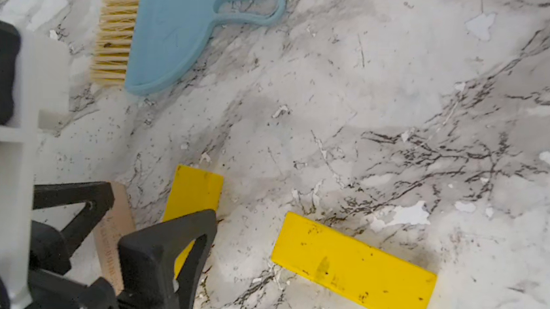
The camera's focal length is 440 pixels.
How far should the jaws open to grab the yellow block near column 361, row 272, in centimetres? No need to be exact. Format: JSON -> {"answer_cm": 3}
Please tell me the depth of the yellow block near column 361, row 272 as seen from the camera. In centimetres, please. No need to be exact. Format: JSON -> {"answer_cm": 24}
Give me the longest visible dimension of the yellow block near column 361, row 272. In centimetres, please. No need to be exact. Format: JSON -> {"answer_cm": 9}
